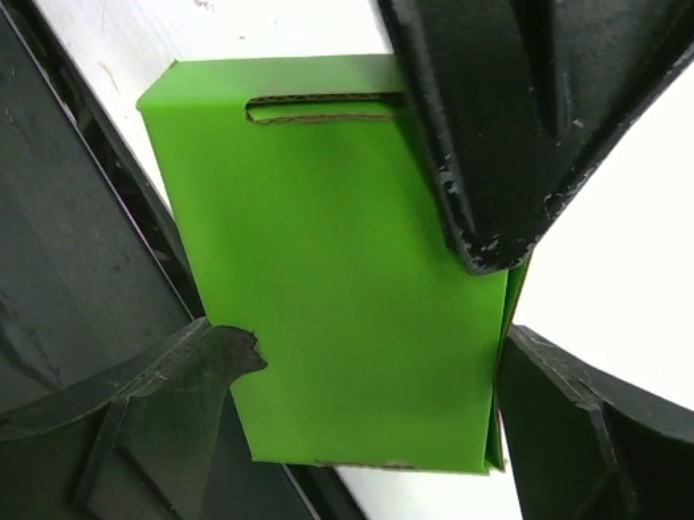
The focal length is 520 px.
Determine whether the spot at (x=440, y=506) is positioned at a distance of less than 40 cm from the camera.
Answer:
yes
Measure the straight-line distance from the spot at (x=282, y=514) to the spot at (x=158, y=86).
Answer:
around 21.9 cm
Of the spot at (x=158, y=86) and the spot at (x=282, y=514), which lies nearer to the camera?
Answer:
the spot at (x=158, y=86)
